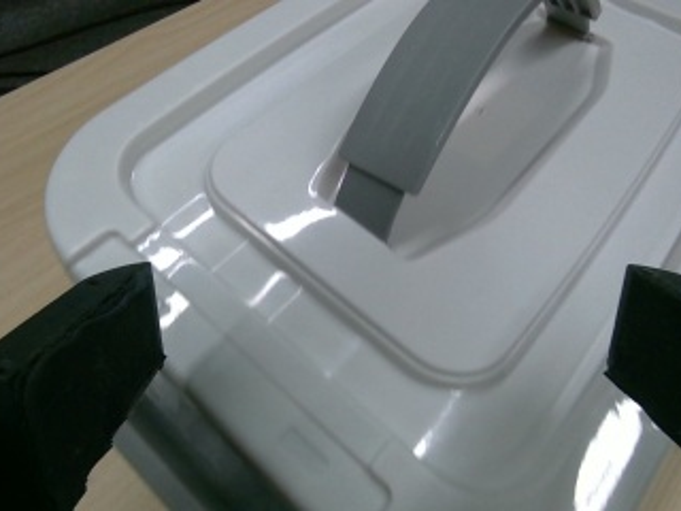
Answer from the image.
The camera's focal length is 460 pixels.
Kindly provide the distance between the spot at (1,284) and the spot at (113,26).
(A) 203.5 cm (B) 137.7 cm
B
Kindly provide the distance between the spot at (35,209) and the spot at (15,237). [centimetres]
2.0 cm.
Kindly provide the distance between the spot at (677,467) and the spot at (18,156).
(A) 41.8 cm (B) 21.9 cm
A
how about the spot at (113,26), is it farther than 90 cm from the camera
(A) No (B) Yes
B
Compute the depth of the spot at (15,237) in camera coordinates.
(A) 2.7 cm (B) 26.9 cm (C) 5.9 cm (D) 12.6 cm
B
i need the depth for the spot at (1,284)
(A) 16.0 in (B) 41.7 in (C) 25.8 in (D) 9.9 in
D
